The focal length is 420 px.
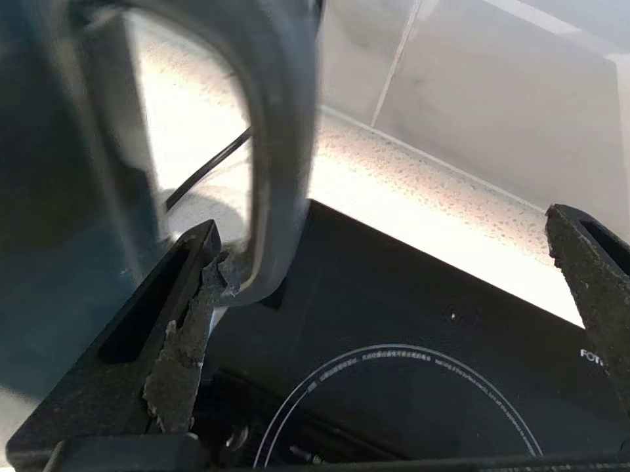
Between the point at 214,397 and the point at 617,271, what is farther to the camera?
the point at 214,397

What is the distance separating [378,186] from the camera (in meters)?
0.334

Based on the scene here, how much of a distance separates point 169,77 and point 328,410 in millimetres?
287

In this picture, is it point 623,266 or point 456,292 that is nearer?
point 623,266

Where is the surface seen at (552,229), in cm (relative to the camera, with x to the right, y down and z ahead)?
(6.4, -0.2, 10.8)

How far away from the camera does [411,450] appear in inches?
8.85

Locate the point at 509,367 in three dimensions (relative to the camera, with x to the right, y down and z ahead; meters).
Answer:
(0.128, 0.087, 0.266)

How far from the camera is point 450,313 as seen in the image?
280 millimetres

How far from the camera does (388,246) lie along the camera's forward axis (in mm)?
302

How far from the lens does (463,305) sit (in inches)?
11.25

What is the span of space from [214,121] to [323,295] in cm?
16.8

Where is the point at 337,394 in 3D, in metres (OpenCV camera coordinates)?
(0.013, 0.088, 0.235)

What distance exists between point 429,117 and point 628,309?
266mm

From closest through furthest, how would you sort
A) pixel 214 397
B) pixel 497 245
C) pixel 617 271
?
pixel 617 271, pixel 214 397, pixel 497 245

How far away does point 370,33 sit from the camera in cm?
29.9

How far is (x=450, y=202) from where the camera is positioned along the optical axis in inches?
13.04

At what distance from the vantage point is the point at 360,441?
22.3 centimetres

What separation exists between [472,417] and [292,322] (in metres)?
0.121

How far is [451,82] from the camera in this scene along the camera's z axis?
293mm

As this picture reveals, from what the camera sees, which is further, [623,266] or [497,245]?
[497,245]

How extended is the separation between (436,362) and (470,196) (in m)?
0.140

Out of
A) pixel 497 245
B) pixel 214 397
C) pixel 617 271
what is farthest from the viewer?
pixel 497 245

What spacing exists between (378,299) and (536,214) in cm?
15.3
